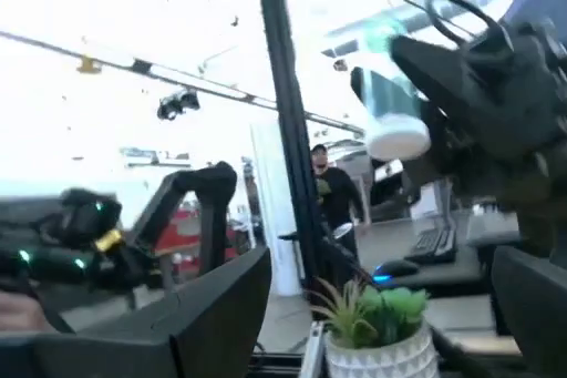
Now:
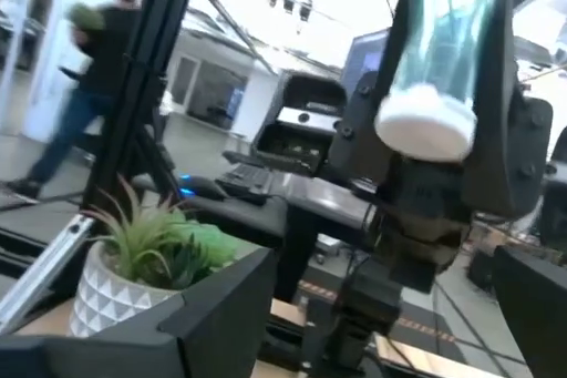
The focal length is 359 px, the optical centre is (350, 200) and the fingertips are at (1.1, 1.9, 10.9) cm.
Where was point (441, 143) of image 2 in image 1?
[409, 142]
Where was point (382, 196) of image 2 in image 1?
[464, 191]
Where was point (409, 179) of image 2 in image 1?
[468, 168]
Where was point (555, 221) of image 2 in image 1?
out of view
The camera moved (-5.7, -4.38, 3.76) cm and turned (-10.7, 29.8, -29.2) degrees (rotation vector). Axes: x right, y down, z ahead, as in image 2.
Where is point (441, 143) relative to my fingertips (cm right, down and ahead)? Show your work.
In image 1: (409, 142)
Lens distortion: small
With the camera's turn undone = (409, 142) rotated by (10.7, -29.8, 29.2) degrees = (265, 59)
Shift in x = 265 - 441 = -176 px
Pixels from centre = 265 - 350 = -85 px
Depth = (focal length × move right - pixels from centre × move ahead) / shift = (359 × (-5.7) - (-85) × 3.76) / (-176) = (-2046.3 - (-319.6)) / (-176) = -1726.7 / (-176) = 9.8 cm
Right of the camera = (x - centre x) × depth / focal length = (441 - 350) × 9.8 / 359 = 2.5 cm
Down from the camera = (y - centre y) × depth / focal length = (143 - 200) × 9.8 / 359 = -1.6 cm
From the fingertips = (right, down, depth) - fingertips = (2.5, -1.6, 9.8) - (1.1, 1.9, 10.9) = (1.4, -3.5, -1.1) cm
Is that point where the fingertips would close? no
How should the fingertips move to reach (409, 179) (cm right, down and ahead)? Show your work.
In image 1: (468, 168)
Lens distortion: small
With the camera's turn undone = (468, 168) rotated by (10.7, -29.8, 29.2) degrees = (302, 117)
Shift in x = 302 - 409 = -107 px
Pixels from centre = 302 - 350 = -48 px
Depth = (focal length × move right - pixels from centre × move ahead) / shift = (359 × (-5.7) - (-48) × 3.76) / (-107) = (-2046.3 - (-180.48)) / (-107) = -1865.82 / (-107) = 17.4 cm
Right of the camera = (x - centre x) × depth / focal length = (409 - 350) × 17.4 / 359 = 2.9 cm
Down from the camera = (y - centre y) × depth / focal length = (179 - 200) × 17.4 / 359 = -1.0 cm
From the fingertips = (right, down, depth) - fingertips = (2.9, -1.0, 17.4) - (1.1, 1.9, 10.9) = (1.8, -2.9, 6.5) cm
Is that point where the fingertips would close? no
